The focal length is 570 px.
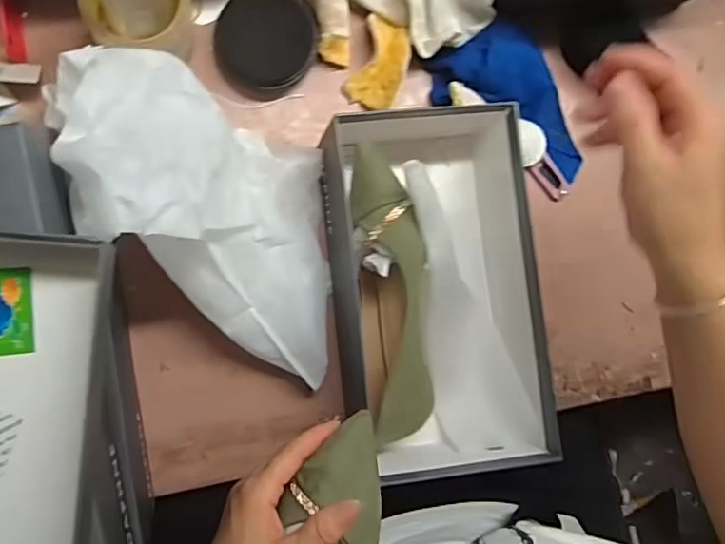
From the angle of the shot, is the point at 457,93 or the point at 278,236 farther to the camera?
the point at 457,93

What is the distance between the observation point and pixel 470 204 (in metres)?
0.577

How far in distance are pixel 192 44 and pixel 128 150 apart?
9.15 inches

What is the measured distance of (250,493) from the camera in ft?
1.231

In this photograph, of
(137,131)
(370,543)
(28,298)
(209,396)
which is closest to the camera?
(28,298)

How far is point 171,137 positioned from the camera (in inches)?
14.30

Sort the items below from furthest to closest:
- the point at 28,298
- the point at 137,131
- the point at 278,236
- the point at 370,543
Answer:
the point at 278,236 > the point at 370,543 > the point at 137,131 > the point at 28,298

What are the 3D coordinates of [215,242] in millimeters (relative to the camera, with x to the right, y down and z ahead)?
(-118, -23, 433)

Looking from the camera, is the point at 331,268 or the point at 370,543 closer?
the point at 370,543

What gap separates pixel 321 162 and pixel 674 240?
27.8 cm

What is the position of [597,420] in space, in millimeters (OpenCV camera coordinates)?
(345, 224, 923)

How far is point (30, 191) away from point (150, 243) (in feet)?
0.356

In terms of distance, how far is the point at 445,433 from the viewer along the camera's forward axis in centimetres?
54.6

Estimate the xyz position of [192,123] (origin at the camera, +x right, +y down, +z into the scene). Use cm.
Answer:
(-11.8, -10.2, 37.5)

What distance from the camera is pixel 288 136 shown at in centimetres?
53.9

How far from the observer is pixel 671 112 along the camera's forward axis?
36.8 cm

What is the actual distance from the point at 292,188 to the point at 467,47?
0.219m

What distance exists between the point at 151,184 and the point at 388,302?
25.8 cm

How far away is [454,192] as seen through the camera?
571 millimetres

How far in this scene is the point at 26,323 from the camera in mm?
301

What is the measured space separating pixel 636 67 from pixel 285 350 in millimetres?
322

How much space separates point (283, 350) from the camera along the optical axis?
48.3 cm

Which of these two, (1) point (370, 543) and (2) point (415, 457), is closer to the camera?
(1) point (370, 543)
